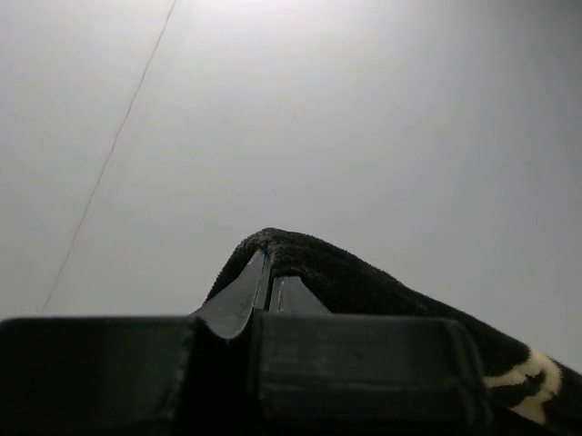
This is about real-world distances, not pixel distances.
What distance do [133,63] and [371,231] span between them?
2.122 feet

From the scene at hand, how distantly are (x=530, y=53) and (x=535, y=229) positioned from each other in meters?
0.443

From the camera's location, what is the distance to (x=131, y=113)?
0.776 meters

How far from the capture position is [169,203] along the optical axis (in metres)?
0.752

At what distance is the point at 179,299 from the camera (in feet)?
2.359

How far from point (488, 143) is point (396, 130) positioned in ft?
0.728

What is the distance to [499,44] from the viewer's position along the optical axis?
0.873m

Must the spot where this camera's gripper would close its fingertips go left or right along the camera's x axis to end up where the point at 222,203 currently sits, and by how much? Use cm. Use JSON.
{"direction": "left", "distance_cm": 14.0}

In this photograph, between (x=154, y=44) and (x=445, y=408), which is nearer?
(x=445, y=408)

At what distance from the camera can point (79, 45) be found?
30.94 inches

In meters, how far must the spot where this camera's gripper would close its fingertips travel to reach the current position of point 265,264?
0.024

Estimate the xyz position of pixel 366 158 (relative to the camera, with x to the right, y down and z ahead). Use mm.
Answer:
(167, -140, 796)

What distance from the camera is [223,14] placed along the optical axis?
0.823 m

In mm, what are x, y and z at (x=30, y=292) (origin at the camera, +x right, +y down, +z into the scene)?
(-515, 142, 698)

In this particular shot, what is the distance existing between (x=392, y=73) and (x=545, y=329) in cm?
66.5

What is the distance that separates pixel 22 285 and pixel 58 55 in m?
0.499

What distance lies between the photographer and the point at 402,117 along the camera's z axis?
32.22 inches

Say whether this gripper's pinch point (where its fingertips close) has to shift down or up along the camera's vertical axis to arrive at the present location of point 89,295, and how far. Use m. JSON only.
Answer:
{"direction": "down", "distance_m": 0.132}

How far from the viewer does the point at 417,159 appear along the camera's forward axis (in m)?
0.805

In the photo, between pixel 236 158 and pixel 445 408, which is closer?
pixel 445 408

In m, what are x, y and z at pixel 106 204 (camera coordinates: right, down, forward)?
(-0.384, -0.034, 0.740)

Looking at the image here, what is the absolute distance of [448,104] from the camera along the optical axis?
0.833 meters

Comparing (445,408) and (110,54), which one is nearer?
(445,408)

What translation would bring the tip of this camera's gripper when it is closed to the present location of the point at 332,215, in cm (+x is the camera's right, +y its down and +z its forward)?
(9.5, -2.9, 62.1)

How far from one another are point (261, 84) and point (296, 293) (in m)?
0.784
